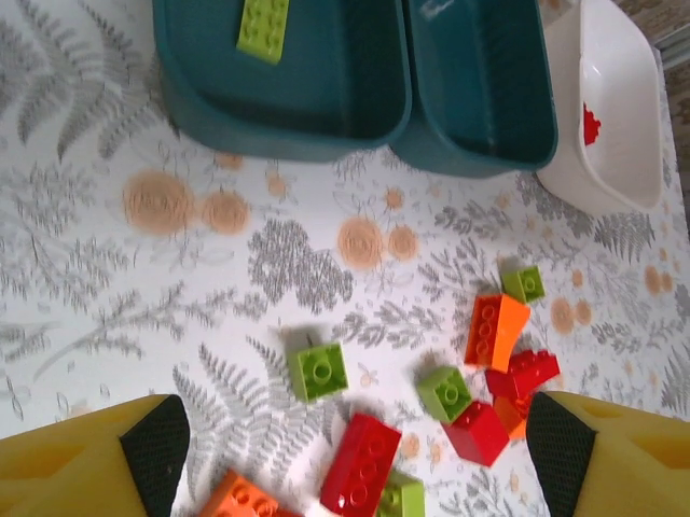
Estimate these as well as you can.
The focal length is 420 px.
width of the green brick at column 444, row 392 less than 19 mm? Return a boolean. False
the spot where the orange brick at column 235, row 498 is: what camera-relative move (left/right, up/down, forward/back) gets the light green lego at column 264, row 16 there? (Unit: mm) Left 2 mm, down 310 mm and back 69 mm
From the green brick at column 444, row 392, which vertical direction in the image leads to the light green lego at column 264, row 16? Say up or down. Up
